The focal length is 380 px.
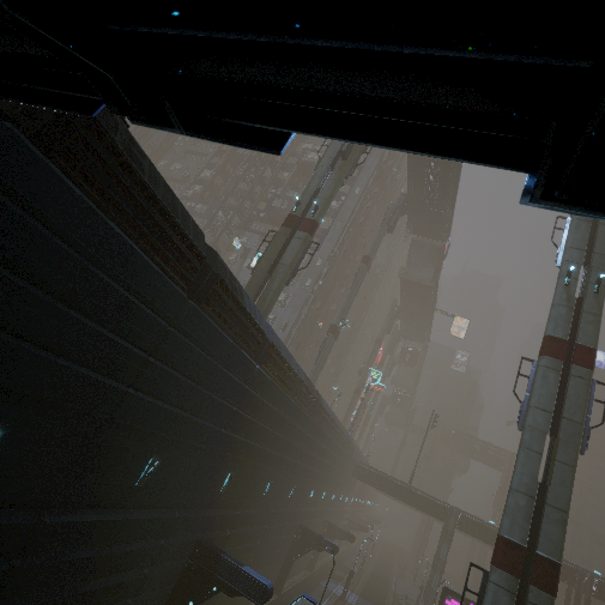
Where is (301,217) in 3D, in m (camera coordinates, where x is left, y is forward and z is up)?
(0.04, 24.27, 5.44)

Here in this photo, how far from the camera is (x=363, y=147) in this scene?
87.2 ft

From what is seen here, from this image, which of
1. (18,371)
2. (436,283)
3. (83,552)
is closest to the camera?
(18,371)

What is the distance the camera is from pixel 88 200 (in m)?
7.71

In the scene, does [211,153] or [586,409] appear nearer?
[586,409]

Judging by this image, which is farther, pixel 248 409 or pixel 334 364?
pixel 334 364

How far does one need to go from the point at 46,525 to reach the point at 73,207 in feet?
24.0

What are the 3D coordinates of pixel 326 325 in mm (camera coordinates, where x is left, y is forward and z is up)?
(-3566, 55498, -3205)

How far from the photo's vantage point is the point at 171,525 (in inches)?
567

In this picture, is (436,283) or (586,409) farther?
(436,283)

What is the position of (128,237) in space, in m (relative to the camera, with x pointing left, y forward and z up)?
(4.06, 9.26, 1.54)

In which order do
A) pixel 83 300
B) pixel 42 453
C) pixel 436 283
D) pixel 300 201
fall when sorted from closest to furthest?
1. pixel 83 300
2. pixel 42 453
3. pixel 300 201
4. pixel 436 283

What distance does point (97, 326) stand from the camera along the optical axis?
8.87 m

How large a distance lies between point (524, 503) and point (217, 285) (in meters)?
14.6

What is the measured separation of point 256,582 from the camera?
15140mm

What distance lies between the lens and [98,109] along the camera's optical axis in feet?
7.83

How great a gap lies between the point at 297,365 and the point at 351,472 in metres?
31.8

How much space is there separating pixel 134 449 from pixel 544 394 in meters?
16.4

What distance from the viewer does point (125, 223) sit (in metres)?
9.09

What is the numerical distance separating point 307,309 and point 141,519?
34437 millimetres

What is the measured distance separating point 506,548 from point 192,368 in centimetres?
1357

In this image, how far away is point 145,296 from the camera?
972cm

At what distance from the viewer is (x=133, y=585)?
13.3 meters
